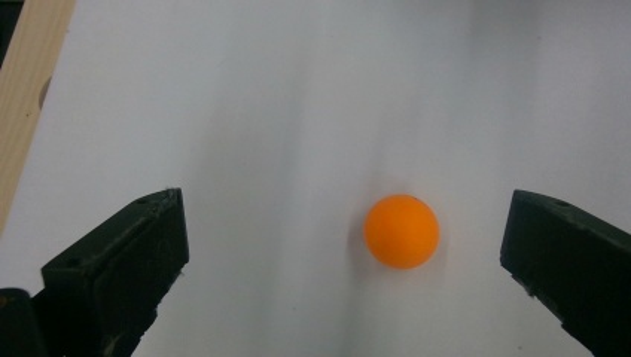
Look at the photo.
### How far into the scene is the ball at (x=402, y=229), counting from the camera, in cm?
About 16.2 cm.

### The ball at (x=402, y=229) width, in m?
About 0.039 m.

